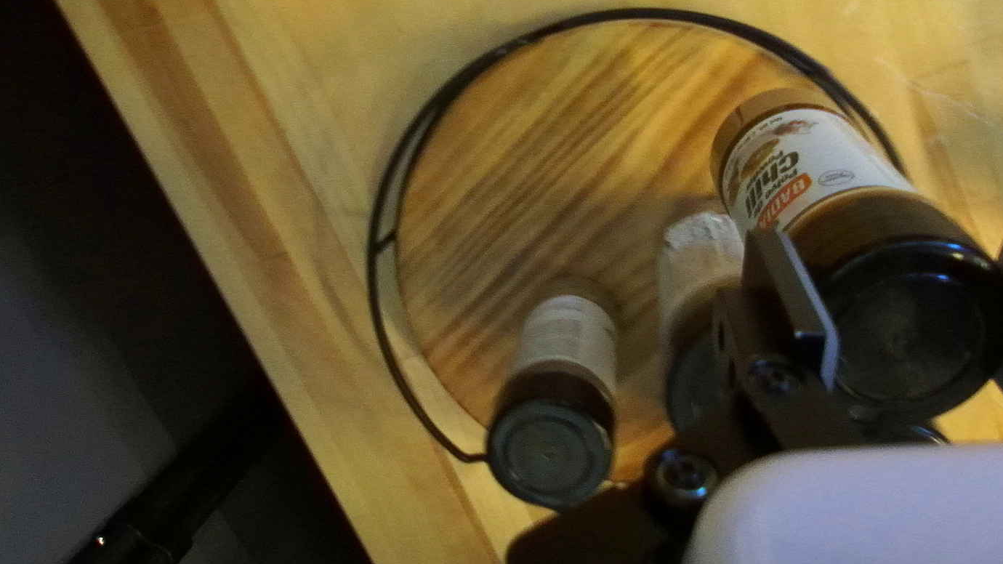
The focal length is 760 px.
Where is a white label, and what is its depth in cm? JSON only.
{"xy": [803, 158], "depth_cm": 18.9}
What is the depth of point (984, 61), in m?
0.338
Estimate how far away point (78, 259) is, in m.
0.518
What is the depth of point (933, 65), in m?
0.340
